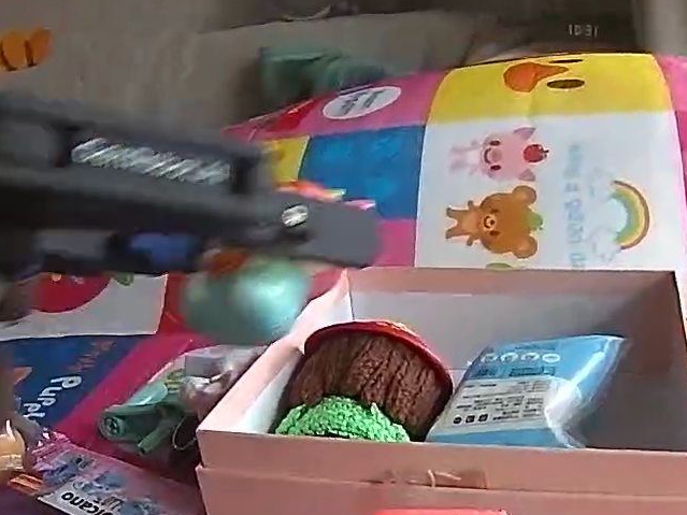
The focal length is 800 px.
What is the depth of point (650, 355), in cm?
45.5
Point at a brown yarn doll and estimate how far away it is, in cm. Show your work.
Location: (363, 378)
Opposite edges: (292, 375), (451, 385)
Size in the image = sqrt((451 - 292)**2 + (385 - 375)**2) = 159 px
True size ~ 7.9 cm
Distance from the camera = focal length * true size / size in the image = 800 * 7.9 / 159 = 39.7 cm
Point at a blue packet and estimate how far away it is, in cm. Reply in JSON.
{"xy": [519, 394], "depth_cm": 36.5}
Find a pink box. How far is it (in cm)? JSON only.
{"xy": [262, 481], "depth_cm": 30.7}
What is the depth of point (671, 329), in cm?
43.3
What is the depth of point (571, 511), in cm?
28.4
